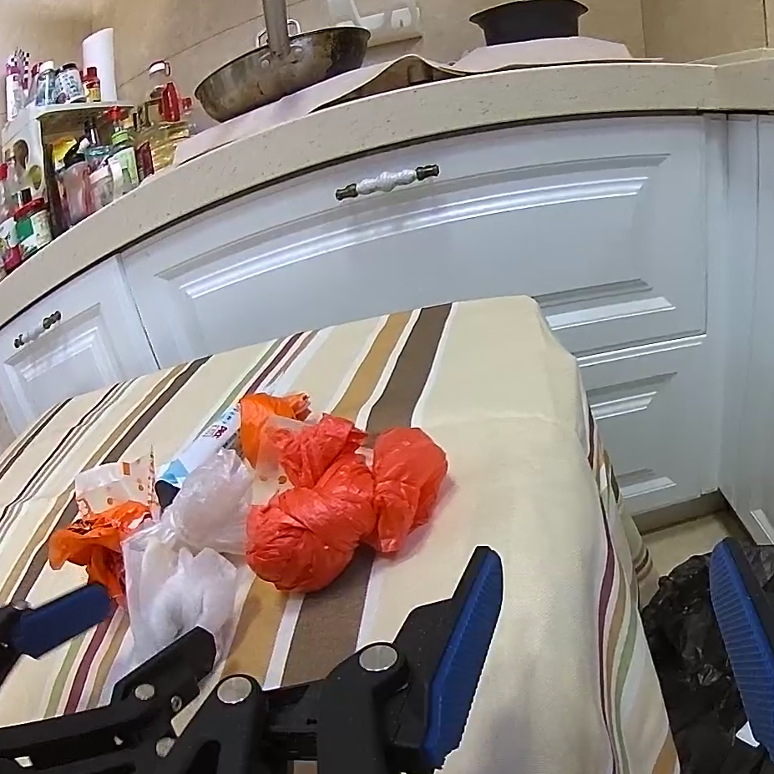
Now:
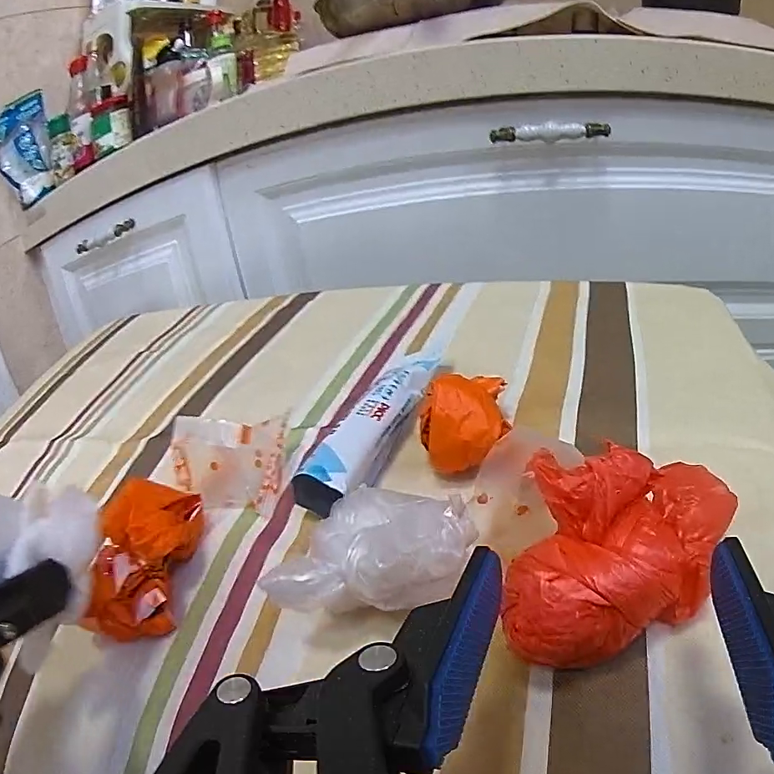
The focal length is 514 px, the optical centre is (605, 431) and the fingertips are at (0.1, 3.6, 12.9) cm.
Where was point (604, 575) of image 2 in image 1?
[303, 506]
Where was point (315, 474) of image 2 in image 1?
[167, 480]
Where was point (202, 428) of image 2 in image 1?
[95, 474]
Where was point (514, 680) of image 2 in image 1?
[275, 607]
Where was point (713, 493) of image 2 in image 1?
[413, 446]
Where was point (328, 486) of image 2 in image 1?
[173, 486]
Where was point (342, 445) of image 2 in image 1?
[189, 458]
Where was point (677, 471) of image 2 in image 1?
[395, 433]
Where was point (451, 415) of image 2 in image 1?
[253, 422]
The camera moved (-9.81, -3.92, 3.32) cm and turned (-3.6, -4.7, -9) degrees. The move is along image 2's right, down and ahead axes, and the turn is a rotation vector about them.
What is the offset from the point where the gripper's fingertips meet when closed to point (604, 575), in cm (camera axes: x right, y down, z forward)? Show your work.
Same point in image 1: (303, 506)
Lens distortion: too large to triangulate
Depth ~ 13.8 cm
Right of the camera = (x - centre x) * depth / focal length = (604 - 605) * 13.8 / 514 = 0.0 cm
Down from the camera = (y - centre y) * depth / focal length = (575 - 431) * 13.8 / 514 = 3.9 cm
Offset = (right, down, depth) - fingertips = (0.0, 3.9, 13.8) - (0.1, 3.6, 12.9) = (-0.1, 0.3, 0.9) cm
Would closing now pinch that exact spot? maybe
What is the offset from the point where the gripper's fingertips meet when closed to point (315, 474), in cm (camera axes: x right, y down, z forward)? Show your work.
Same point in image 1: (167, 480)
Lens distortion: too large to triangulate
Depth ~ 18.1 cm
Right of the camera ~ -11.6 cm
Down from the camera ~ 1.7 cm
Offset = (right, down, depth) - fingertips = (-11.6, 1.7, 18.1) - (0.1, 3.6, 12.9) = (-11.7, -1.9, 5.2) cm
Would closing now pinch that exact spot? no
